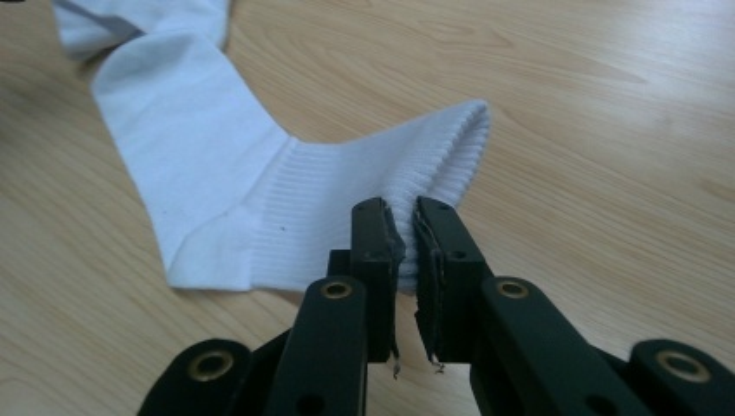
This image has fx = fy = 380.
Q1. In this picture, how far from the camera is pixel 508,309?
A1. Looks like 6.5 cm.

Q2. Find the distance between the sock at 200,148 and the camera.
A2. Maybe 20.9 cm.

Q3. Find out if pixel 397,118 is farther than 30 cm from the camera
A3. No.

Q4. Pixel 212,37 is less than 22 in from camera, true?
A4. Yes.

